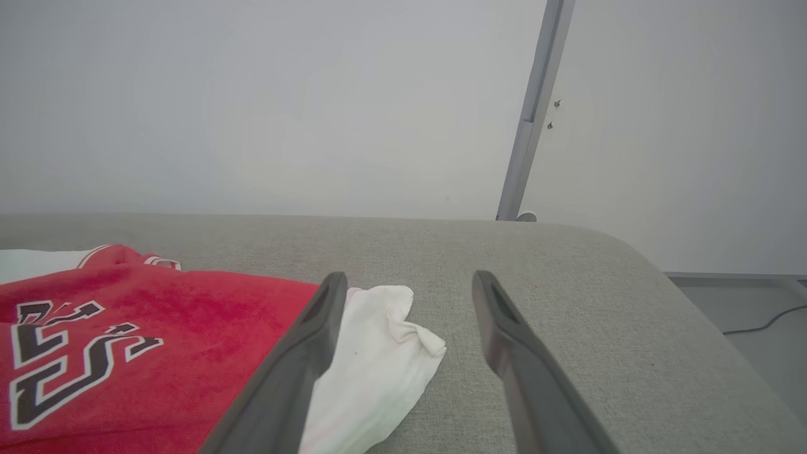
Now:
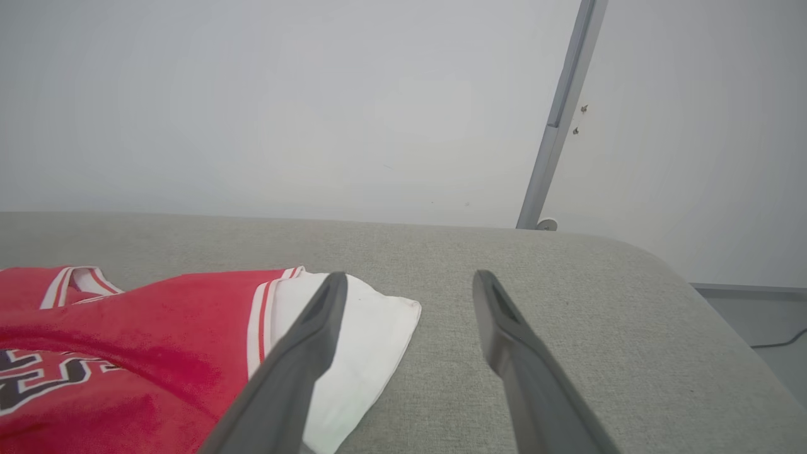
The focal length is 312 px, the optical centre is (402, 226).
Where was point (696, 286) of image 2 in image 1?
[670, 275]
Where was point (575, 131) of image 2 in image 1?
[549, 126]
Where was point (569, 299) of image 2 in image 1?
[537, 283]
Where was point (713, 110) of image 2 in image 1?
[680, 104]
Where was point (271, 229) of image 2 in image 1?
[250, 224]
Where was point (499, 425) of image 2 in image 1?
[464, 398]
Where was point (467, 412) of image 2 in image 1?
[434, 387]
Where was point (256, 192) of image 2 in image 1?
[237, 189]
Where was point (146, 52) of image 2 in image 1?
[124, 52]
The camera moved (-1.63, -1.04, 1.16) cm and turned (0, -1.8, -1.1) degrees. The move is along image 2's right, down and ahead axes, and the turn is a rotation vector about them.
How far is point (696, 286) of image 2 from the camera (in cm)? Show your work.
In image 1: (670, 275)
Lens distortion: too large to triangulate
Depth by eye ≈ 73.7 cm
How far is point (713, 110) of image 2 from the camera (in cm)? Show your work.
In image 1: (680, 104)
Lens distortion: too large to triangulate
Depth by eye ≈ 54.1 cm
